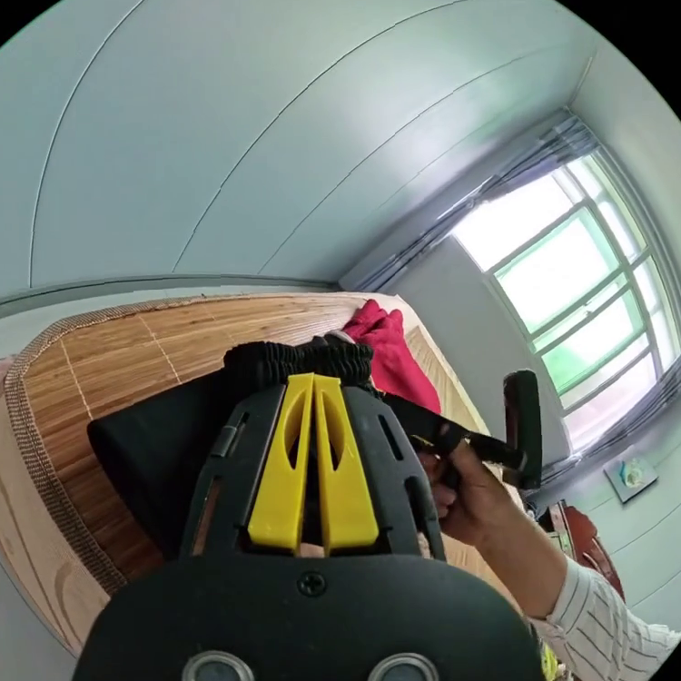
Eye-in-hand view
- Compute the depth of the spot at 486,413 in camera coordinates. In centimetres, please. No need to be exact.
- 267 cm.
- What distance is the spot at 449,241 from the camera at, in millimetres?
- 2930 mm.
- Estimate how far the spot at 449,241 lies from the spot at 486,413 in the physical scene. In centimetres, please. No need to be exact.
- 207 cm.
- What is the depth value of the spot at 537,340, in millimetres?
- 2509 mm.
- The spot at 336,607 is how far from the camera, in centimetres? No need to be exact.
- 3 cm.
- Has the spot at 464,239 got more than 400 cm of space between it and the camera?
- No.
